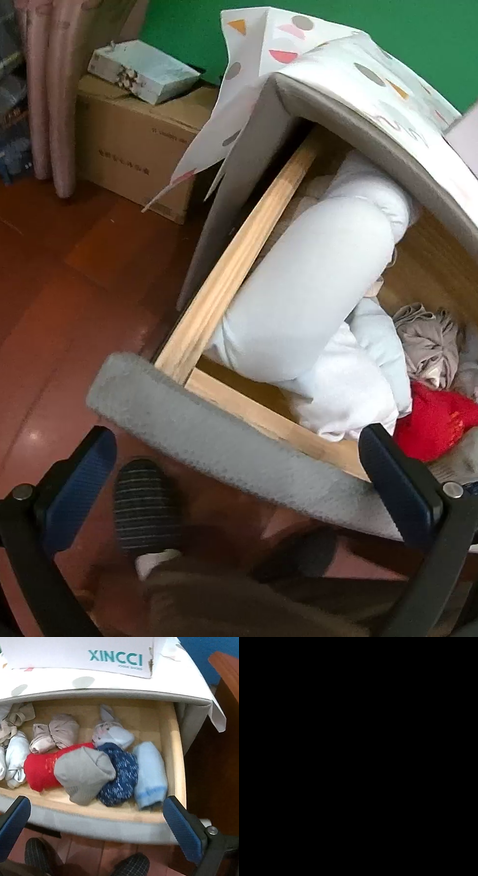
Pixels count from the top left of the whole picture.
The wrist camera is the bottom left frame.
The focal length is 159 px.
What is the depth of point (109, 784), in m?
0.219
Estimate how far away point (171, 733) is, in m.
0.226
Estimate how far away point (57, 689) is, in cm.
20.0
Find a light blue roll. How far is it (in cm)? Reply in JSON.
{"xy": [149, 779], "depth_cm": 21.3}
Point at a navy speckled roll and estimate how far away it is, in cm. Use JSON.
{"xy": [119, 779], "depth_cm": 21.9}
